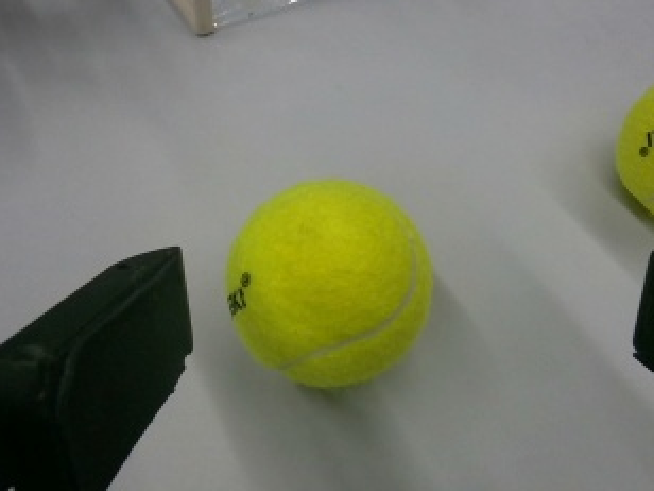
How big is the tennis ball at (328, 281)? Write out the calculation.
True size ≈ 6.0 cm
Edge pixels: (316, 181), (342, 385)
Size in pixels = sqrt((342 - 316)^2 + (385 - 181)^2) = 206 px
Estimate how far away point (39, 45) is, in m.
0.256
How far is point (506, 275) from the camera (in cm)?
19.5
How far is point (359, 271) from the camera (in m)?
0.121
